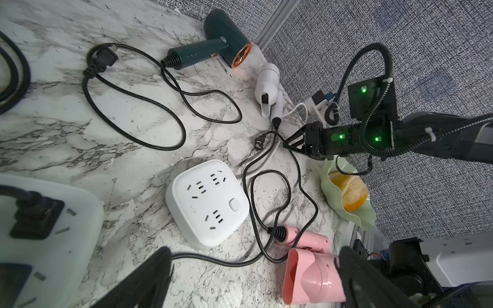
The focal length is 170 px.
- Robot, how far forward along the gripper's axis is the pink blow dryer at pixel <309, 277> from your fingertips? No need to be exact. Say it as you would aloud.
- Nine centimetres
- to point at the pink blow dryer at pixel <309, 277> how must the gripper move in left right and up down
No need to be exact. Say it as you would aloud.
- Eight centimetres right / seventeen centimetres down
